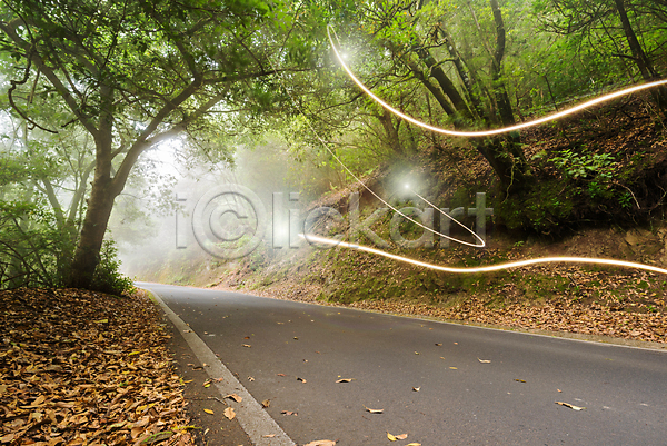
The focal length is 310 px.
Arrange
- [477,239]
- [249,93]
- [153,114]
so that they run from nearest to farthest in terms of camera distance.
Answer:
[249,93], [153,114], [477,239]

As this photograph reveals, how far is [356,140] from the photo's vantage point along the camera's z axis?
19.1 meters

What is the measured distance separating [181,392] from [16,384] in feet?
4.89

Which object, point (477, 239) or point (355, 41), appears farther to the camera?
point (477, 239)

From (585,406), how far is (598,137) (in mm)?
9971

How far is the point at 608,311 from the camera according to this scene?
23.3 feet

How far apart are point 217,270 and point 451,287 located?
78.1 feet

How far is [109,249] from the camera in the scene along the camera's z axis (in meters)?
9.52

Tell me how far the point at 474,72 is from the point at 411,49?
2.32 m

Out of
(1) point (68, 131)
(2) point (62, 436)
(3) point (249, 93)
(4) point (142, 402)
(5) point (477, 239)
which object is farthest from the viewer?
(1) point (68, 131)

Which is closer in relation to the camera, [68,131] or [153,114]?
[153,114]

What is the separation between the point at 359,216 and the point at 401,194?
9.15ft

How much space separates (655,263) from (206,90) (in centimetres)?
1214

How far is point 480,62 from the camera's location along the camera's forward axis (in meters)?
9.55

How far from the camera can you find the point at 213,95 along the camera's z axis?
903cm

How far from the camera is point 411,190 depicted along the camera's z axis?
51.0ft

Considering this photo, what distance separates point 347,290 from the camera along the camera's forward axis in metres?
13.2

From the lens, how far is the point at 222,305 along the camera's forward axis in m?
10.3

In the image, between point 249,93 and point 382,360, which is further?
point 249,93

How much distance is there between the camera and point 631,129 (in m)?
9.13

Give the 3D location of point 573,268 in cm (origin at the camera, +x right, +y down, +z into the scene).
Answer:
(652, 124, 852)

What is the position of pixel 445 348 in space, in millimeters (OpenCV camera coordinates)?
(1841, 2070, 5164)

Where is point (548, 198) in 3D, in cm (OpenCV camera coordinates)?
(662, -75, 964)
